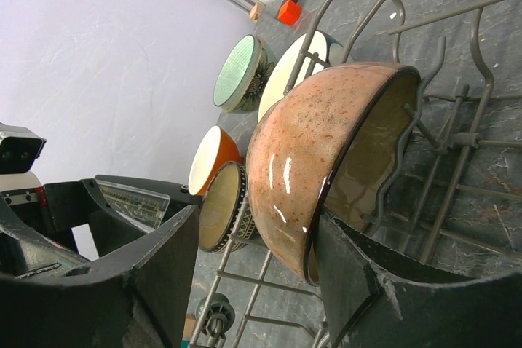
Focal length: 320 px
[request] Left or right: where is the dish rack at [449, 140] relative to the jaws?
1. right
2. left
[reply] 1. right
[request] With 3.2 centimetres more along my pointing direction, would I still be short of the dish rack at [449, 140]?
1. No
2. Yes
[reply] 2. Yes
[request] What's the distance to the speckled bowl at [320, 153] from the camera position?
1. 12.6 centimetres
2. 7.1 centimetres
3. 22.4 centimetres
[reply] 1. 12.6 centimetres
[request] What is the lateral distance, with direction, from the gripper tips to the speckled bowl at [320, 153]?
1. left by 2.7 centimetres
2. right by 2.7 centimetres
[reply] 2. right by 2.7 centimetres
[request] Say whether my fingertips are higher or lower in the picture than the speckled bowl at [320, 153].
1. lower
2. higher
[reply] 1. lower
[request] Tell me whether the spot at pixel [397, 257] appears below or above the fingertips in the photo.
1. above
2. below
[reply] 2. below
